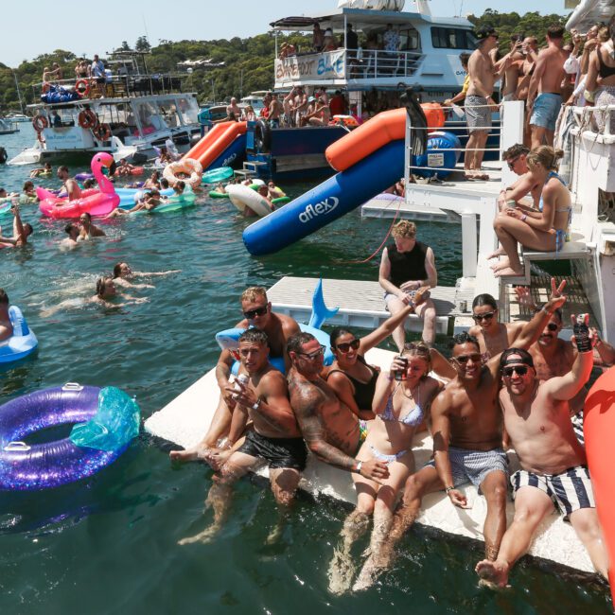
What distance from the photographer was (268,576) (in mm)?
4230

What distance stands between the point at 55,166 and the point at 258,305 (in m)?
28.5

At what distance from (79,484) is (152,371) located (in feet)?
7.99

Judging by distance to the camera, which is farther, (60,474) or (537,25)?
(537,25)

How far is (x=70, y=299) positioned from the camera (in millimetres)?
10320

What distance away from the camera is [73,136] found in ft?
96.4

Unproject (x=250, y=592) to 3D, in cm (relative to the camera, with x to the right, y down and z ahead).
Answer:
(-38, 191, 412)

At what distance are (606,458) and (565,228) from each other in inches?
139

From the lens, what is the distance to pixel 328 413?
475 centimetres

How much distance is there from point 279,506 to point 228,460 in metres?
0.59

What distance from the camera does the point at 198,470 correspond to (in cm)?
538

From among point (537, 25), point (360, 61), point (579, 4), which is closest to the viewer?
point (579, 4)

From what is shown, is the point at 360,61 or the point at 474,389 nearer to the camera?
the point at 474,389

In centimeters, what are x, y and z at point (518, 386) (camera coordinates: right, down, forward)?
(144, 54, 421)

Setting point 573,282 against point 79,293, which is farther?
point 79,293

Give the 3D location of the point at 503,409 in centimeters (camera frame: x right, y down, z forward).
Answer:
(141, 73, 444)

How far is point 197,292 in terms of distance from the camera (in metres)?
10.5

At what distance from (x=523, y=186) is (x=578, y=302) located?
204 centimetres

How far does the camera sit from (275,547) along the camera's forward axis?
4.47m

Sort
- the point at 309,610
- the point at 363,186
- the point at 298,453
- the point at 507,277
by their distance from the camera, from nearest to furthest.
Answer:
the point at 309,610, the point at 298,453, the point at 507,277, the point at 363,186

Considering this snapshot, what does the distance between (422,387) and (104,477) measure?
9.46 ft

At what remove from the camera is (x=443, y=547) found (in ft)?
13.9

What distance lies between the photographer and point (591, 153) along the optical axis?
688cm
